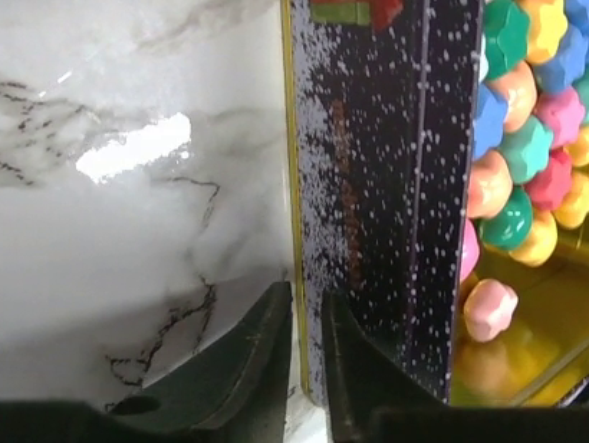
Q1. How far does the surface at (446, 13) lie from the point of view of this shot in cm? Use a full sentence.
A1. From where the picture was taken, the surface at (446, 13) is about 10.0 centimetres away.

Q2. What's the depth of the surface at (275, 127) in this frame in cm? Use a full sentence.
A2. From the viewpoint of this photo, the surface at (275, 127) is 14.4 centimetres away.

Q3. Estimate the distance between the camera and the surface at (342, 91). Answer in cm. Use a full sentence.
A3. The surface at (342, 91) has a depth from the camera of 12.7 centimetres.

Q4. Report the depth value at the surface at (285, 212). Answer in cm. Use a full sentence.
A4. In this image, the depth of the surface at (285, 212) is roughly 15.4 centimetres.

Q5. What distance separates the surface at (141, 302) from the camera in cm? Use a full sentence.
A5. The range from the camera to the surface at (141, 302) is 13.4 centimetres.

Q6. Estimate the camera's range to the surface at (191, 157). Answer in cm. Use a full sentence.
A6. The distance between the lens and the surface at (191, 157) is 13.1 centimetres.

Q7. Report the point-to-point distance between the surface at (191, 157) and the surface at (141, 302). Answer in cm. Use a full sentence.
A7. A string stretched from the surface at (191, 157) to the surface at (141, 302) would measure 3.6 centimetres.

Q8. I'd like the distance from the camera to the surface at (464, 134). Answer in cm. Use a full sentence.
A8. The camera's distance to the surface at (464, 134) comes out to 10.5 centimetres.

